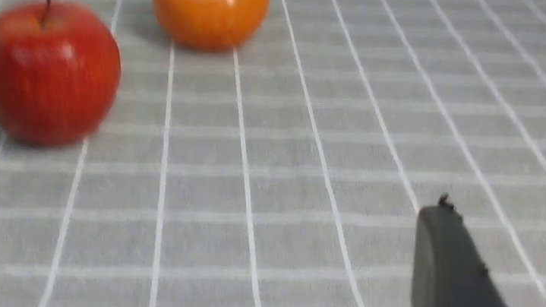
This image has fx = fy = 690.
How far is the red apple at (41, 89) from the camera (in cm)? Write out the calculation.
Actual size ≈ 8.6 cm
Opposite edges: (25, 143), (68, 1)
Size in the image = √((68 - 25)² + (143 - 1)²) = 148 px
Distance = focal length × actual size / size in the image = 690 × 8.6 / 148 = 40.1 cm
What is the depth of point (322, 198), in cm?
38.7
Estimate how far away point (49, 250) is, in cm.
33.8
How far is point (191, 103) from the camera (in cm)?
46.2
